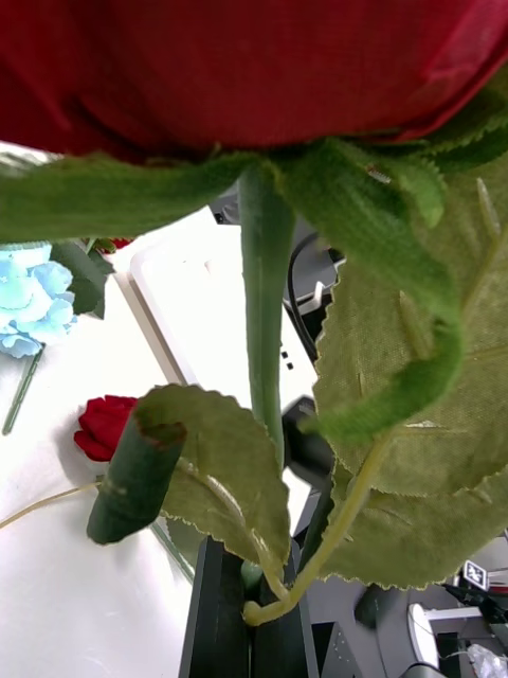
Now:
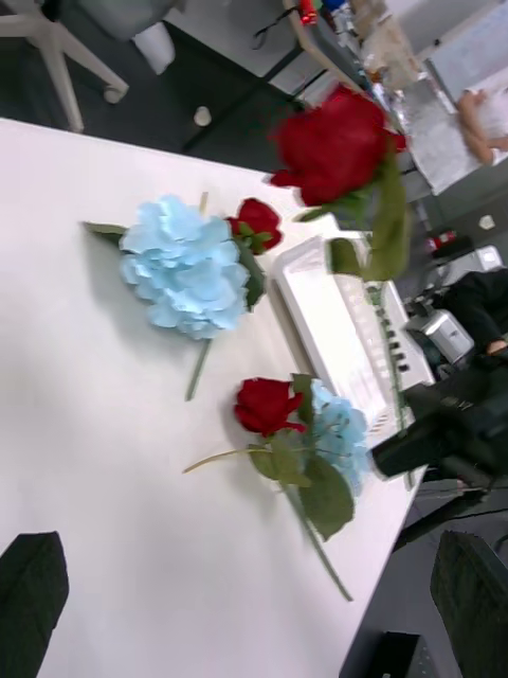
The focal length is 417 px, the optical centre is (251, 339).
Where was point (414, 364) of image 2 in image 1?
[297, 363]
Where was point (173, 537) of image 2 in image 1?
out of view
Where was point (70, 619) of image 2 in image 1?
out of view
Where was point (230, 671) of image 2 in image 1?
out of view
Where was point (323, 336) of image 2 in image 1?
[197, 340]
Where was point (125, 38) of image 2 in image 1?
out of view
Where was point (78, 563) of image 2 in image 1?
out of view
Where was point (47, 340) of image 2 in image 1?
out of view
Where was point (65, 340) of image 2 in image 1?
out of view
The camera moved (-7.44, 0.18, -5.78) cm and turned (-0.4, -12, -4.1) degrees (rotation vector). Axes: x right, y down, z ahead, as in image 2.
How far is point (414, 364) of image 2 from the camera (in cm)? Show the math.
Match in image 1: (297, 363)
Lens distortion: small
With the camera's turn undone = (297, 363) rotated by (0.4, 12, 4.1) degrees = (387, 368)
Parallax in x = 387 − 414 = -27 px
Pixels from centre = 387 − 251 = 136 px
Depth = (focal length × move right − pixels from centre × move ahead) ÷ parallax = (417 × (-7.44) − 136 × (-5.78)) ÷ (-27) = (-3102.48 − (-786.08)) ÷ (-27) = -2316.4 ÷ (-27) = 85.8 cm
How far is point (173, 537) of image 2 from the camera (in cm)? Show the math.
Match in image 1: out of view, so can't triangulate
Depth by eye ≈ 39.9 cm
